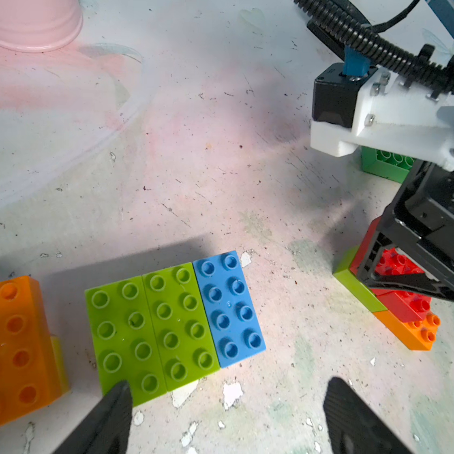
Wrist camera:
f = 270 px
1. In image terms, which way, right or left, should the gripper shift to go from the pink cup over to the blue brick seen at 239,341?
A. right B. left
A. right
2. If only the right half of the picture were blacked out, would the pink cup be mostly blacked out too?
A. yes B. no
B. no
3. If depth is the z coordinate along the optical axis, pointing away from the lens, is the depth of the orange brick seen at 12,373 higher than that of the pink cup?
A. no B. yes
A. no
4. Viewing this photo on a small screen that starts at the top and scrolls down, which of the pink cup or the blue brick seen at 239,341 comes into view last?
A. the pink cup B. the blue brick
B. the blue brick
5. If a zoomed-in crop is centered on the blue brick seen at 239,341 and I want it on the orange brick seen at 12,373 instead, which way do I slide the crop, left or right?
A. left B. right
A. left
